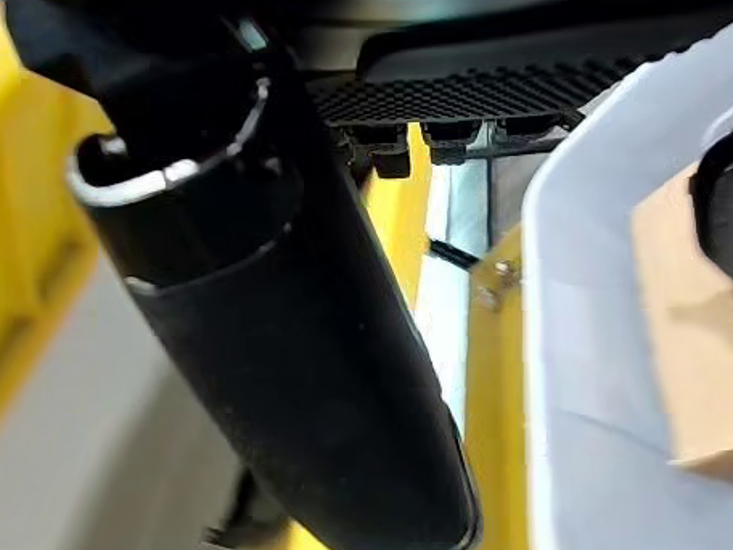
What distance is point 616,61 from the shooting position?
0.195 feet

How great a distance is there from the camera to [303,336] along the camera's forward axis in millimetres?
67

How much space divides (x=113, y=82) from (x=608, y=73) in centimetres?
5.8

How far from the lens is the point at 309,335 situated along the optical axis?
6.7cm

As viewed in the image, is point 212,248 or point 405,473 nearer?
point 212,248

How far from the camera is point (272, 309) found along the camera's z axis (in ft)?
0.210

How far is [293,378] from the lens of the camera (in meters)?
0.071

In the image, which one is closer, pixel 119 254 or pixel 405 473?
pixel 119 254

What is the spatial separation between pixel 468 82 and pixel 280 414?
0.055 metres

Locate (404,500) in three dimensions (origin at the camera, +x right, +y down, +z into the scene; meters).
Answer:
(0.007, 0.043, 0.089)

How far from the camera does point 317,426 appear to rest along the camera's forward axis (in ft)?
0.251

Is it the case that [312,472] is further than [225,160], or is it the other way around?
[312,472]

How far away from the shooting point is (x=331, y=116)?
0.081m

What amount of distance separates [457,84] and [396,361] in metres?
0.042

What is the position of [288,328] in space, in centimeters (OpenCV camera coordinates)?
(-1.0, 0.7, 6.6)

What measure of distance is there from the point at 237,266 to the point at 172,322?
0.013m

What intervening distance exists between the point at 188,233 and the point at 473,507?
0.082 m

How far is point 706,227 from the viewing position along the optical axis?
127 millimetres

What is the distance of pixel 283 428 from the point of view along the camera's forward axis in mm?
76

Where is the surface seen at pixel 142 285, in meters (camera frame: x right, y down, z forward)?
(-0.027, 0.001, 0.063)
